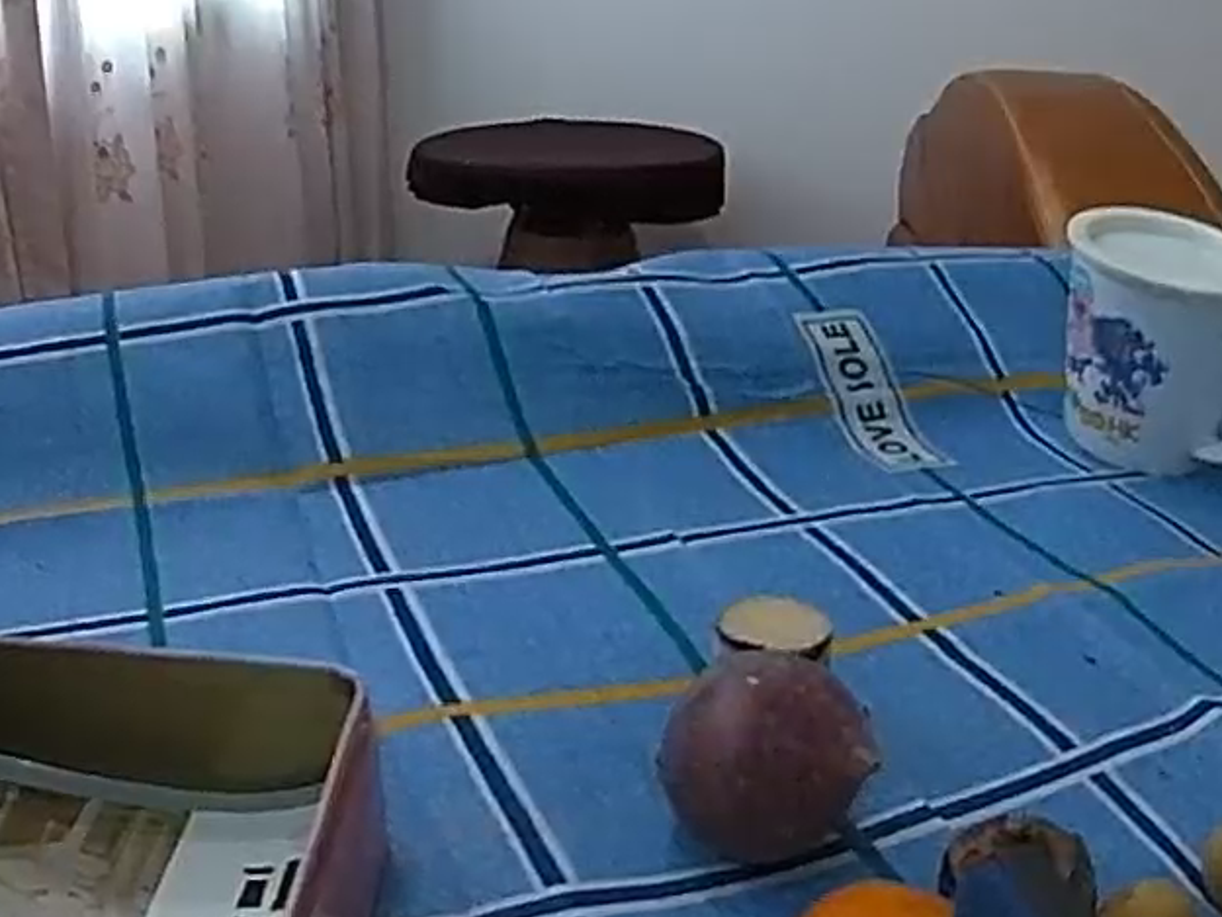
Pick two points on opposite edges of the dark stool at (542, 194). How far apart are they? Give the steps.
Actual size ≈ 57.1 cm
Edges: (413, 194), (722, 194)
Size in pixels = 722 - 413 = 309 px
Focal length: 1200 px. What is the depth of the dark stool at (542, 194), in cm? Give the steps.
Depth = focal length · actual size / size in pixels = 1200 · 57.1 / 309 = 221.7 cm
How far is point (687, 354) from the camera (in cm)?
49.7
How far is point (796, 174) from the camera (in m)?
2.451
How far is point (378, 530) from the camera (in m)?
0.428
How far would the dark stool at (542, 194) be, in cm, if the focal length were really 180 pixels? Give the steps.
Depth = focal length · actual size / size in pixels = 180 · 57.1 / 309 = 33.3 cm
